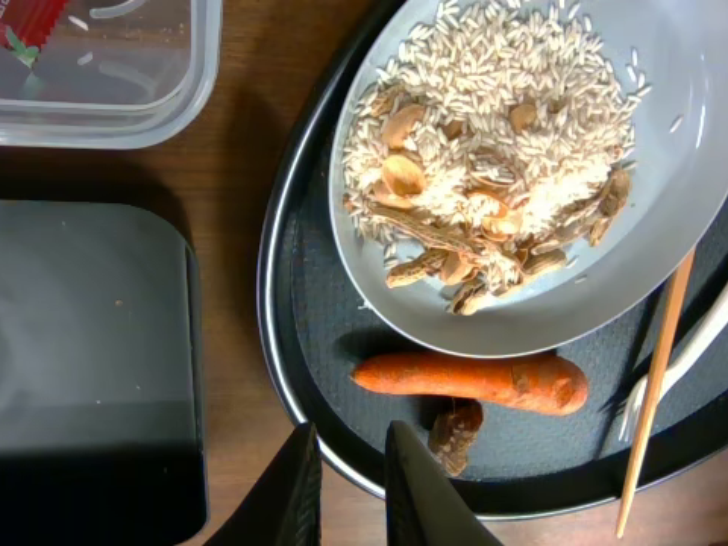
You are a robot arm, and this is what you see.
Does the left half of the photo contain less or more of the rice-filled plate located at (x=698, y=181) than the right half?
less

Does the rice-filled plate located at (x=698, y=181) come after or before the image centre in a right-to-left scan?
before

